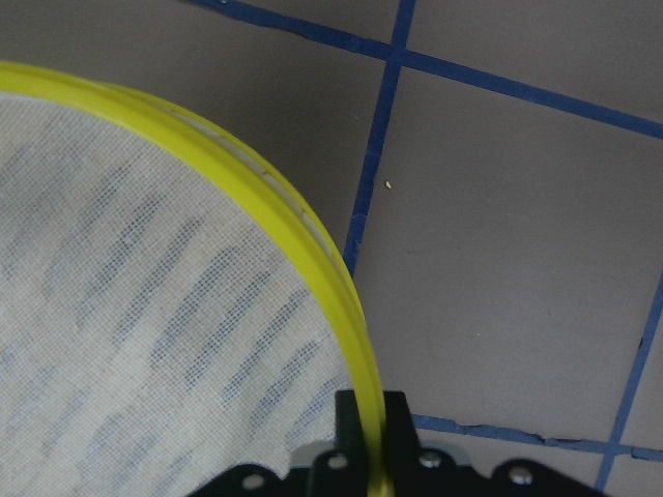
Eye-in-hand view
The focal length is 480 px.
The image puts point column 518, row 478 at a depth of 10.4 centimeters.
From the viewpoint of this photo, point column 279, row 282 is 15.3 centimeters away.
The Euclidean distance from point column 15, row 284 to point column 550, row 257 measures 31.1 centimeters.
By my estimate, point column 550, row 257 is 33.4 centimeters from the camera.
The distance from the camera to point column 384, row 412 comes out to 14.0 centimeters.
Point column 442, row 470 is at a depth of 11.0 centimeters.
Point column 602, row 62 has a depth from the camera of 31.3 centimeters.
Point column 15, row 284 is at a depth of 15.2 centimeters.
